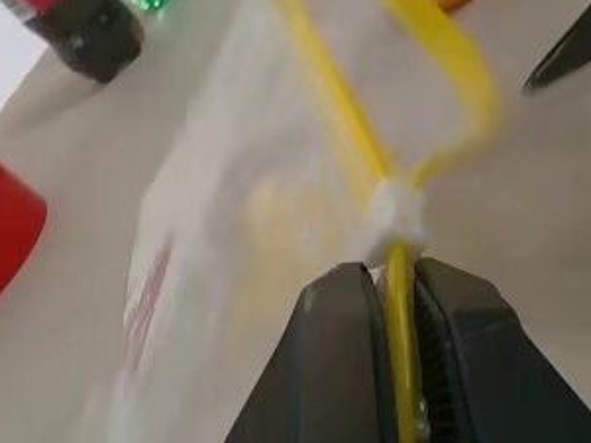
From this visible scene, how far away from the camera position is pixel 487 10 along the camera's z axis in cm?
28.5

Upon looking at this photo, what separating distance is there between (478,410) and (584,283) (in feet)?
0.408

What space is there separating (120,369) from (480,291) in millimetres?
218

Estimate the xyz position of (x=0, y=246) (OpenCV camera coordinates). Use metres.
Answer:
(-0.158, 0.013, 0.416)

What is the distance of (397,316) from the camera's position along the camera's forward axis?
3.33 inches

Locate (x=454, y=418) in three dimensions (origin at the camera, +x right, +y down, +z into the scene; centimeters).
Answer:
(1.4, 1.7, 6.7)

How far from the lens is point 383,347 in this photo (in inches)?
2.92

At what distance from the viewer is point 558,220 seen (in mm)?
196

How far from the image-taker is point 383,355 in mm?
73

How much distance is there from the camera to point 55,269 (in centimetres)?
38.9

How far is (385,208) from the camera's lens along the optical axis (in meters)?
0.095

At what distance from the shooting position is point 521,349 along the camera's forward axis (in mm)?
72

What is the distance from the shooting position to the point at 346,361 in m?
0.072

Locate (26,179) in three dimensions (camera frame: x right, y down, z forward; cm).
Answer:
(-17.7, -2.8, 51.1)

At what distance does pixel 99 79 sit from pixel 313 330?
48.6 centimetres
